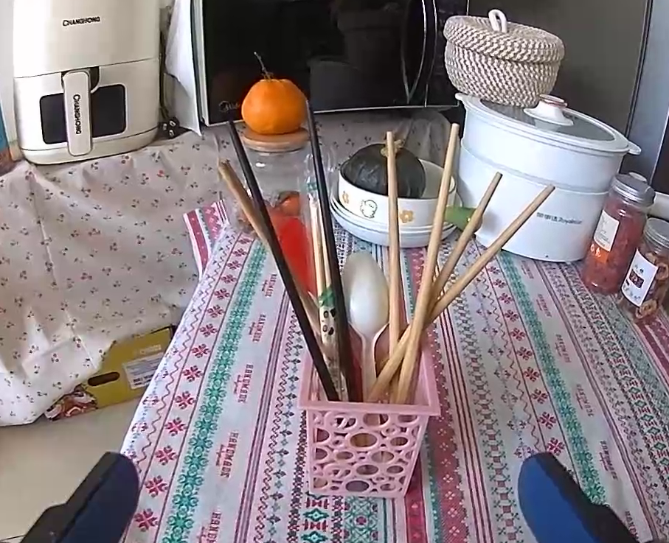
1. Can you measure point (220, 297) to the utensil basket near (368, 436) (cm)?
25.8 cm
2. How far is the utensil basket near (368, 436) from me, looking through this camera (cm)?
25.0 cm
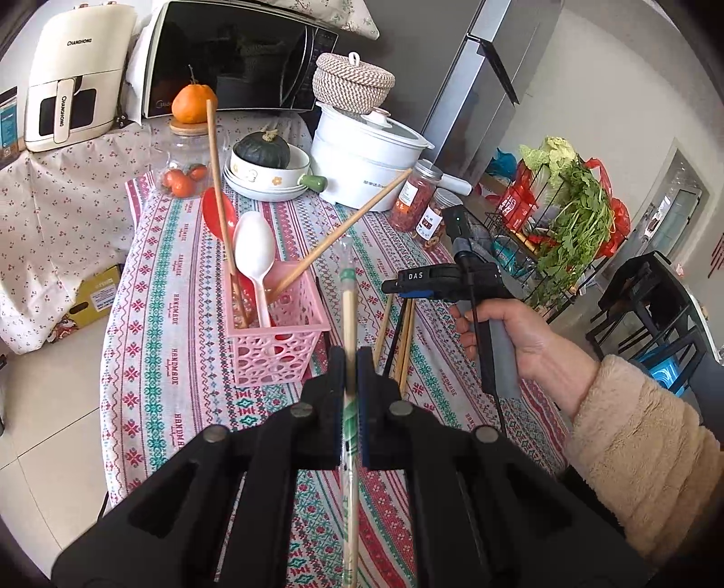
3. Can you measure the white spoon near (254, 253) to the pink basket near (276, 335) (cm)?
6.5 cm
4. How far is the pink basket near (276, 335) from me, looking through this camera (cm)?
19.9 cm
